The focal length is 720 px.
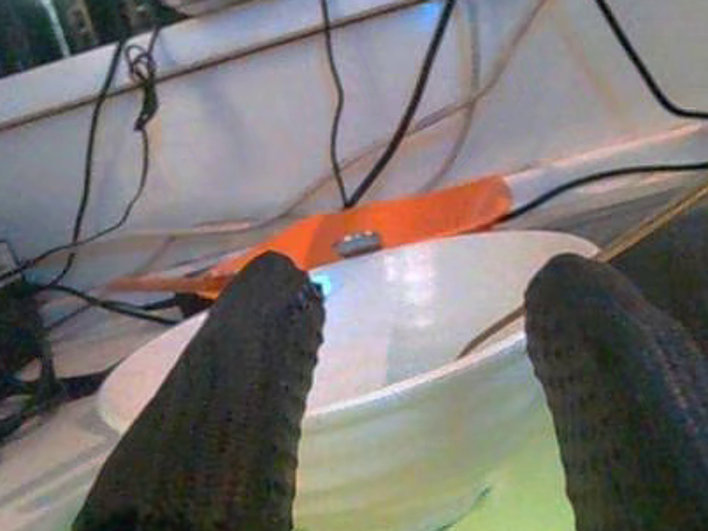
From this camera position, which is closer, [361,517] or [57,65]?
[361,517]

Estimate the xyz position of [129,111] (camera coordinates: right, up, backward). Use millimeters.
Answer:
(-191, 130, -600)

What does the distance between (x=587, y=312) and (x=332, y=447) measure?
98 mm

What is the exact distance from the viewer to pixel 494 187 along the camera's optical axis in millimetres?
441

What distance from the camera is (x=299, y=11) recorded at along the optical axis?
561mm

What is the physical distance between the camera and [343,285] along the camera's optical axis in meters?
0.294

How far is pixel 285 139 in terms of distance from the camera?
59.9 centimetres

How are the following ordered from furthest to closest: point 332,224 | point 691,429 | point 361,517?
point 332,224
point 361,517
point 691,429

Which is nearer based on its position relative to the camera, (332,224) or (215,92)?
(332,224)

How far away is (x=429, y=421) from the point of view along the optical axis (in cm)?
16.9

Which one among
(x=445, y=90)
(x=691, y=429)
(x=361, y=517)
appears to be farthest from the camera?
(x=445, y=90)

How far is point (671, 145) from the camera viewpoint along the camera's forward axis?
57.7cm

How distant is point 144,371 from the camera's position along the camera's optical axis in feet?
0.812

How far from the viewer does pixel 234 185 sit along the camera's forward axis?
2.007 ft

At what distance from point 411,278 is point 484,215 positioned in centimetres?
15.6

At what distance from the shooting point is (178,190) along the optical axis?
2.026 feet

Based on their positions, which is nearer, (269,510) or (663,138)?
(269,510)

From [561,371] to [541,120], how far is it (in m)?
0.537

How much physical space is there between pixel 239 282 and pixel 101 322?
0.563 m

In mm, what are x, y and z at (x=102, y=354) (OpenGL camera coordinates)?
(-195, -69, -555)

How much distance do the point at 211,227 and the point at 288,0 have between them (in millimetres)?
200

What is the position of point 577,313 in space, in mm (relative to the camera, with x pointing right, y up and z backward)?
(27, -6, -85)

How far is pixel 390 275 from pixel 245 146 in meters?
0.348
